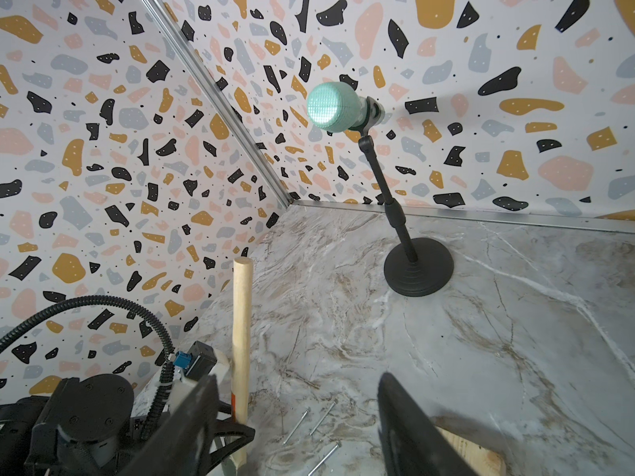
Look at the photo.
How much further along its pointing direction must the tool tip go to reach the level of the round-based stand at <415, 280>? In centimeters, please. 31.1 cm
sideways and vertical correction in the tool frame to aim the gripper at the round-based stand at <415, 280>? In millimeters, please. 196 mm to the right; 175 mm down
